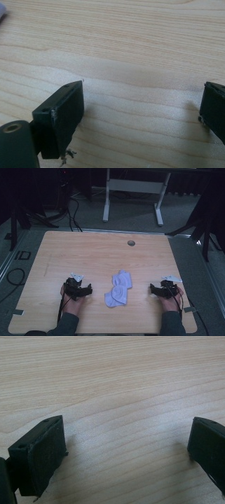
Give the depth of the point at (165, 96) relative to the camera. 10.4 centimeters
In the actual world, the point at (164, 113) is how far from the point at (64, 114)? 6.3 centimeters
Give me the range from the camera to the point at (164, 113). 9.8 centimeters
